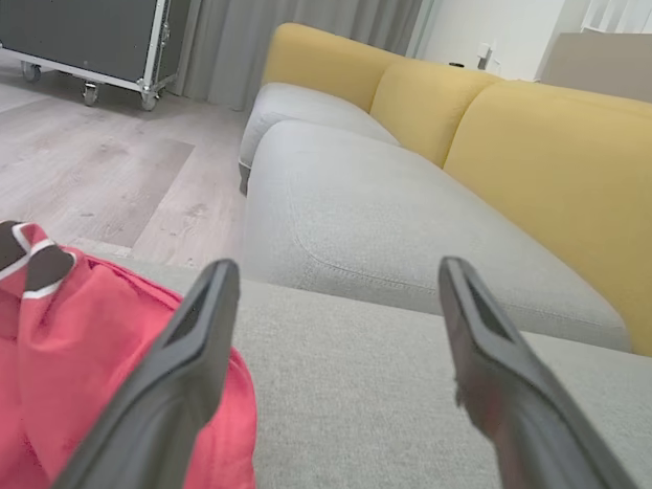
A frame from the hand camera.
[request] I need to know if the surface at (480, 19) is closer than 10 ft to the camera. Return a boolean.
[reply] true
[request] The surface at (222, 95) is further than the surface at (315, 282) by how much, in feet?
[reply] around 9.4 ft
[request] Can you tell if the surface at (539, 141) is more than 6.7 ft away from the camera? Return a boolean.
[reply] false
[request] Which is closest to the camera between the surface at (72, 147) and the surface at (280, 443)?
[reply] the surface at (280, 443)
